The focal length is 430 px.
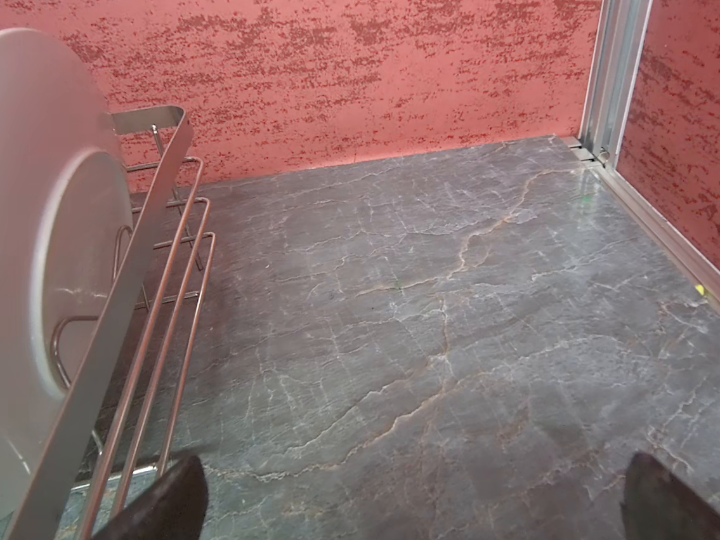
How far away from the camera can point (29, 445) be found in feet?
0.56

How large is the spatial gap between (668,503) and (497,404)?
0.16 m

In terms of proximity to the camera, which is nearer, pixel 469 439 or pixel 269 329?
pixel 469 439

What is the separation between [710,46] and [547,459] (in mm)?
330

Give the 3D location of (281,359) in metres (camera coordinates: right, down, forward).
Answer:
(-0.046, 0.051, 0.275)

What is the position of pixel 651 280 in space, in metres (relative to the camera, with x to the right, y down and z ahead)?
(0.198, 0.007, 0.270)

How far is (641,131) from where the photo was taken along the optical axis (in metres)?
0.40

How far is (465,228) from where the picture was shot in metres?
0.34

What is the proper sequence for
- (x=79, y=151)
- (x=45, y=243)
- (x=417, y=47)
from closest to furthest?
1. (x=45, y=243)
2. (x=79, y=151)
3. (x=417, y=47)

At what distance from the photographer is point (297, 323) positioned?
29.4 centimetres

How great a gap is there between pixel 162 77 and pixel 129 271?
1.010 feet

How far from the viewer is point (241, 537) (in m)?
0.20

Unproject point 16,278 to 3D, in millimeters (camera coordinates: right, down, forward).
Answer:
(-109, 2, 151)

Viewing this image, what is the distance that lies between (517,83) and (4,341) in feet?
1.47

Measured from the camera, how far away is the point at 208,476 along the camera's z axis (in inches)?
9.03

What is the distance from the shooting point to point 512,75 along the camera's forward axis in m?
0.43

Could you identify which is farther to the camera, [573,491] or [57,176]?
[573,491]

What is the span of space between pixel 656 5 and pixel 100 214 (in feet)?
1.51

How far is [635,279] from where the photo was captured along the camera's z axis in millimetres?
272

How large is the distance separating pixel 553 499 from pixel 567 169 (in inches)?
11.24

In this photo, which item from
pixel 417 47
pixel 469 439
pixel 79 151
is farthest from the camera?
pixel 417 47

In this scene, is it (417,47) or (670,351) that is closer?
(670,351)

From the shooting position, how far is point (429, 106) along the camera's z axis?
1.457 feet
